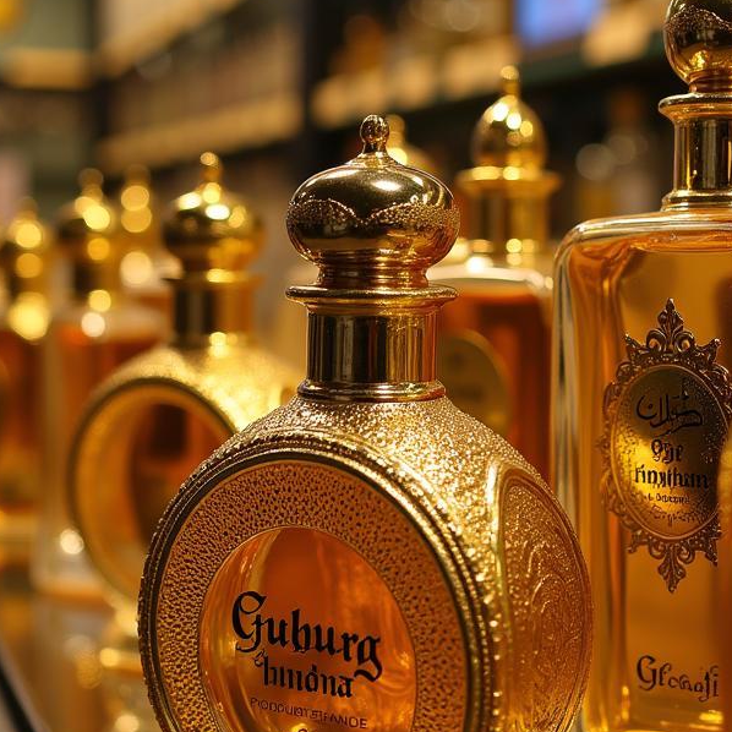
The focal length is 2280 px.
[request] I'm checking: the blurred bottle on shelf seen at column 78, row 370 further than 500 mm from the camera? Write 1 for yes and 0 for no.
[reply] 1
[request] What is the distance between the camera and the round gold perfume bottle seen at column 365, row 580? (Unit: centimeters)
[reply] 40 cm
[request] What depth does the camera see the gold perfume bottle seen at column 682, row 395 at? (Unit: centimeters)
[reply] 42 cm
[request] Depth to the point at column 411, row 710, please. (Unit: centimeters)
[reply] 39 cm
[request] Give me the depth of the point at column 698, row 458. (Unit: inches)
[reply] 16 in
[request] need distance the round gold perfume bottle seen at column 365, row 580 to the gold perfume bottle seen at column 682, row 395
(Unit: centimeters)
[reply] 7 cm
